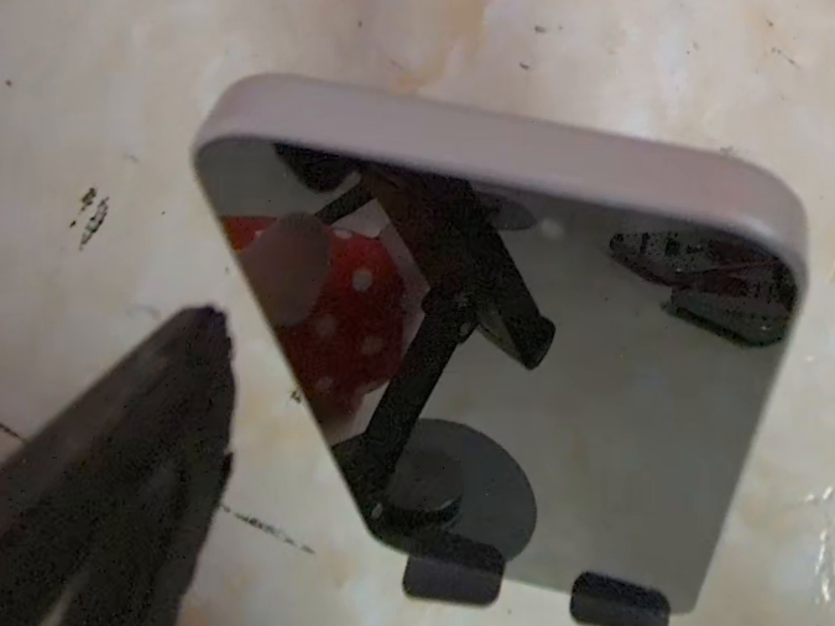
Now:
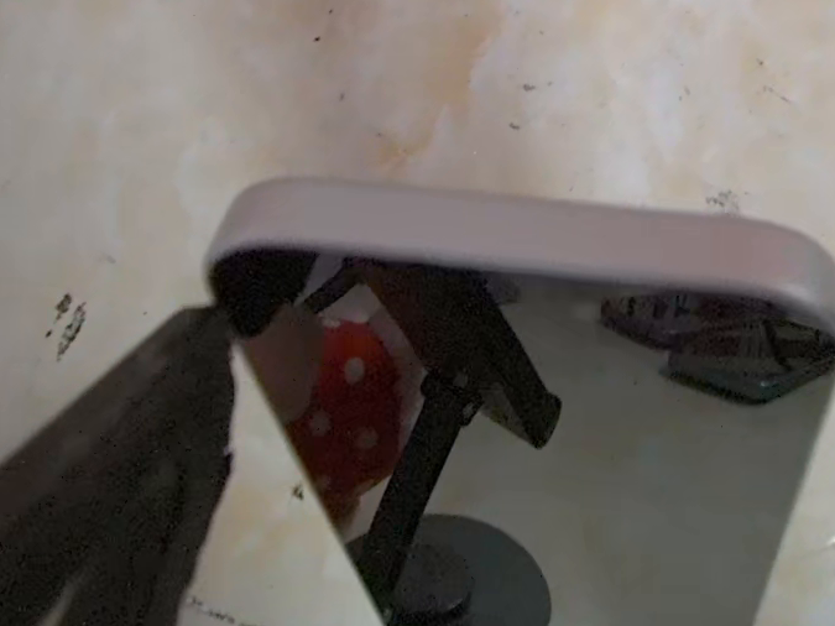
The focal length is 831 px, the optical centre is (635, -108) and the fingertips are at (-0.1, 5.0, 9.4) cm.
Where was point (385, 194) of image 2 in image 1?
[371, 99]
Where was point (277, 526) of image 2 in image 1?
[273, 426]
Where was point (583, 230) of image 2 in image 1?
[561, 152]
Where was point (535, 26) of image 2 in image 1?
out of view
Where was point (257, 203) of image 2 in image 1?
[245, 96]
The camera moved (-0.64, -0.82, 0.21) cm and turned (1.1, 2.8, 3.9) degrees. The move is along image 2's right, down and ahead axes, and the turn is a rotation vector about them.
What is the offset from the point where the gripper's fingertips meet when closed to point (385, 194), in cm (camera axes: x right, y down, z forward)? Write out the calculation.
Same point in image 1: (371, 99)
Lens distortion: small, but non-square pixels can throw off triangulation
Estimated depth ≈ 8.6 cm
Right of the camera ≈ -2.6 cm
Down from the camera ≈ 2.9 cm
Offset = (right, down, depth) − fingertips = (-2.6, 2.9, 8.6) − (-0.1, 5.0, 9.4) = (-2.5, -2.1, -0.8) cm
Between the fingers? no
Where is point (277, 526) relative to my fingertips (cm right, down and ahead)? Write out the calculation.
Same point in image 1: (273, 426)
Lens distortion: small, but non-square pixels can throw off triangulation
Estimated depth ≈ 23.1 cm
Right of the camera ≈ -10.0 cm
Down from the camera ≈ 16.6 cm
Offset = (right, down, depth) − fingertips = (-10.0, 16.6, 23.1) − (-0.1, 5.0, 9.4) = (-9.9, 11.6, 13.7) cm
Between the fingers? no
